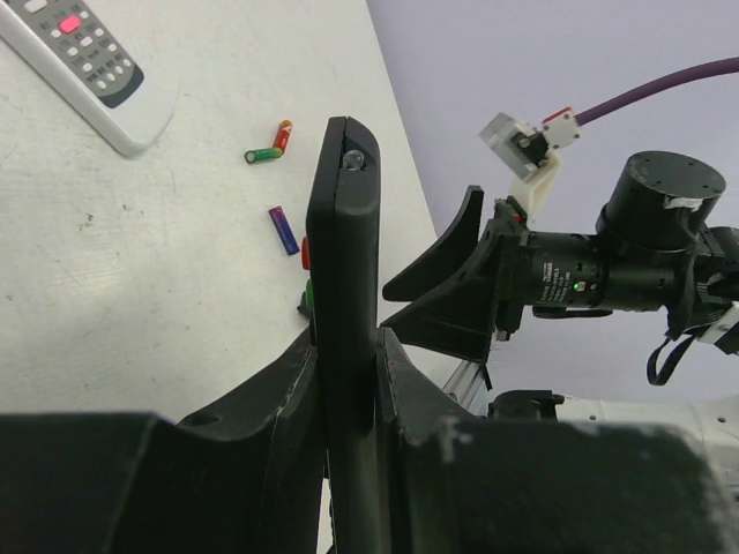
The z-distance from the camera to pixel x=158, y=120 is 0.279 m.
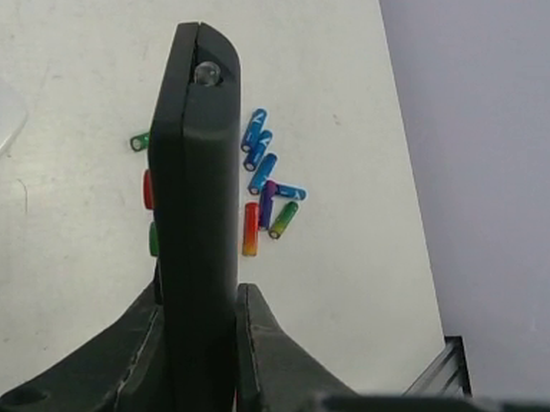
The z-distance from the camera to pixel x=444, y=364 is 0.753 m.
